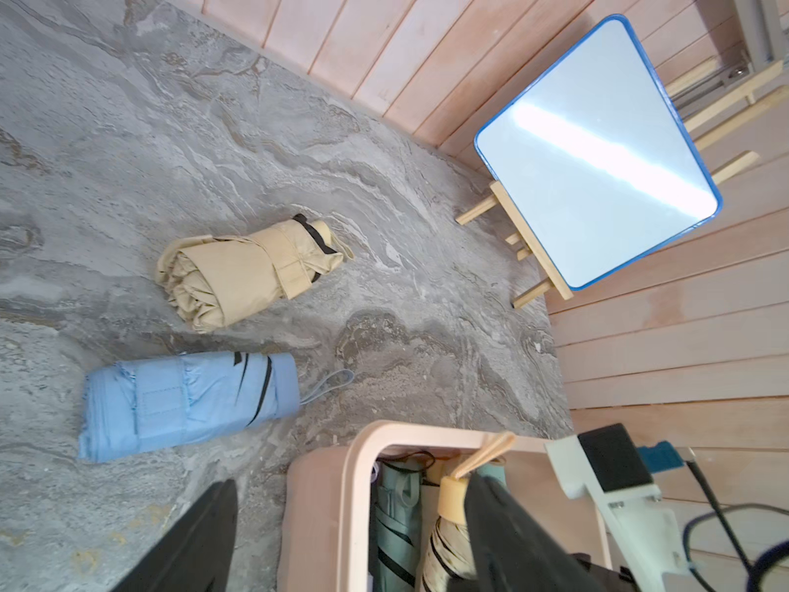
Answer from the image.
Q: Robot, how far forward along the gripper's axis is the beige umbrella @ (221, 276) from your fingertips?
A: 17.5 centimeters.
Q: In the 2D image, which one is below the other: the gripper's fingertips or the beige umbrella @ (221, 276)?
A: The gripper's fingertips.
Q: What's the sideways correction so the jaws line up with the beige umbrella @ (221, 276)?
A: 10.1 centimeters left.
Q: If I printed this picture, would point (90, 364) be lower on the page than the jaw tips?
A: No.
